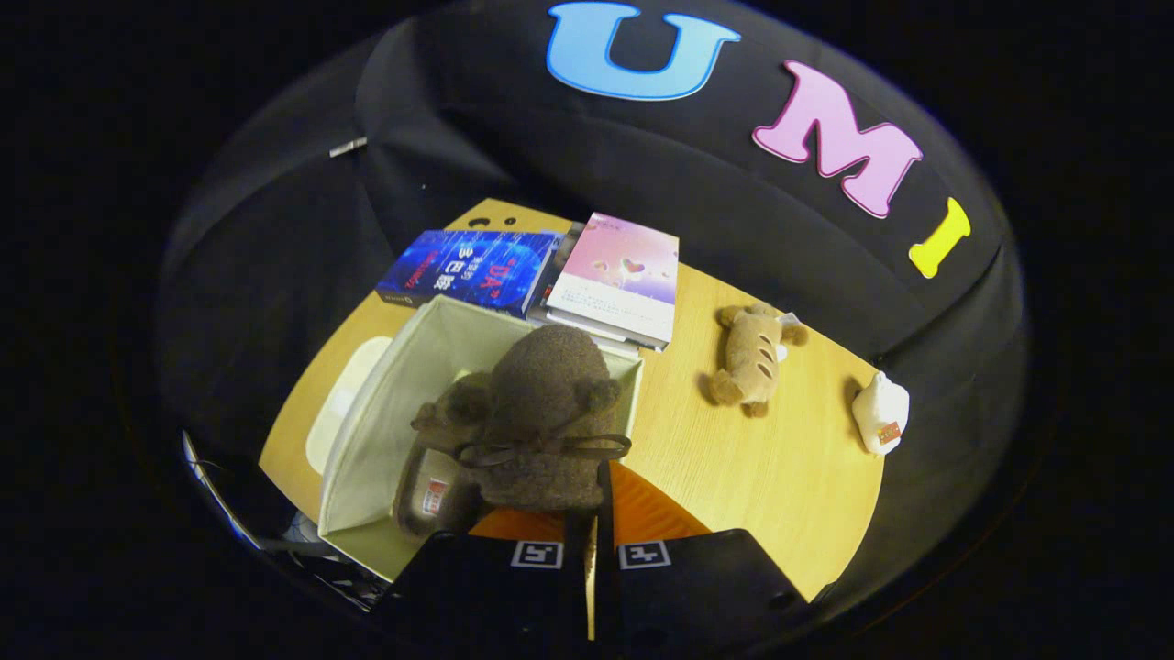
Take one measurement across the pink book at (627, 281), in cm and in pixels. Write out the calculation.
True span ~ 15.7 cm
Endpoints: (564, 264), (675, 295)
Span in pixels = sqrt((675 - 564)**2 + (295 - 264)**2) = 115 px
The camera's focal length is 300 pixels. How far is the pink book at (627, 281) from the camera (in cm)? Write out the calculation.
Distance = focal length * true span / span in pixels = 300 * 15.7 / 115 = 41.0 cm
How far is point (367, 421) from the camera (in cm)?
18.7
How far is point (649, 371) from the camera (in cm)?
42.6
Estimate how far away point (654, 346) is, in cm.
36.4
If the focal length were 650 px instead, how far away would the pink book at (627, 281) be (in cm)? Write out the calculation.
Distance = focal length * true span / span in pixels = 650 * 15.7 / 115 = 88.7 cm
